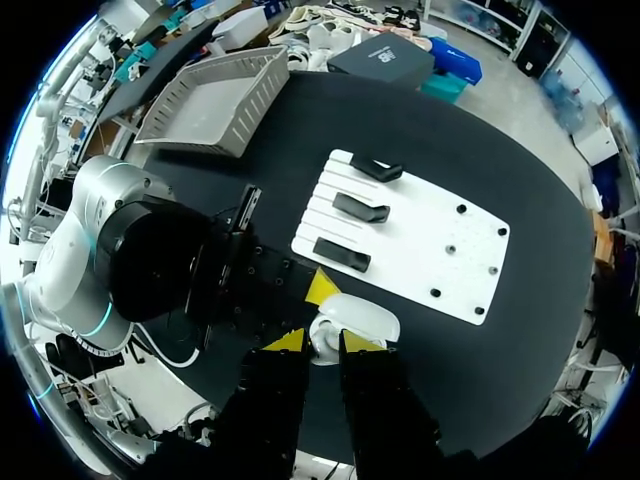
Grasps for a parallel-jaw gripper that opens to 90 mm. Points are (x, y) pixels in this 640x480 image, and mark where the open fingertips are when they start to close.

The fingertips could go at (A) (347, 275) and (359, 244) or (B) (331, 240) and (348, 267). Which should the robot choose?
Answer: A

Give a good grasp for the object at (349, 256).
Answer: [[336, 270], [348, 239]]

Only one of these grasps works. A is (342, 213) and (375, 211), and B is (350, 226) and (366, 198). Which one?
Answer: B

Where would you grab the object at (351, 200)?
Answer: [[354, 227], [365, 197]]

